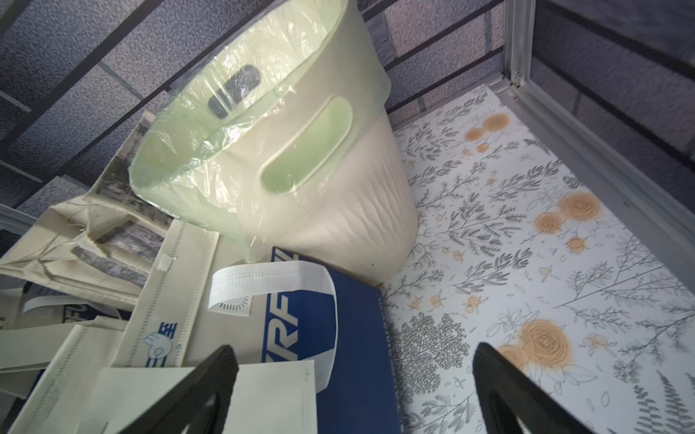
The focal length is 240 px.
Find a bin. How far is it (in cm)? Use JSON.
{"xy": [266, 158], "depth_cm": 16.7}
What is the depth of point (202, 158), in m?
0.161
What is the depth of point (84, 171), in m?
0.572
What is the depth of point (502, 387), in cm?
7.7
